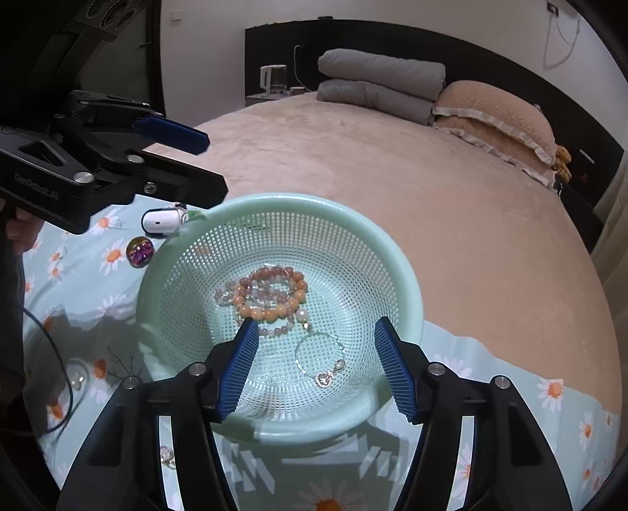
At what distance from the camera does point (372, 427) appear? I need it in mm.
~162 millimetres.

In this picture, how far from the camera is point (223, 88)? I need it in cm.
~158.5 centimetres.

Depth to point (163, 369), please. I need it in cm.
~11.2 centimetres.

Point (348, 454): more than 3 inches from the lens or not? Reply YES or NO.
YES.

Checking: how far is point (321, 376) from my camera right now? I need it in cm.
~19.2 centimetres.

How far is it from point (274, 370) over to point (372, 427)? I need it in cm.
~9.8 centimetres.

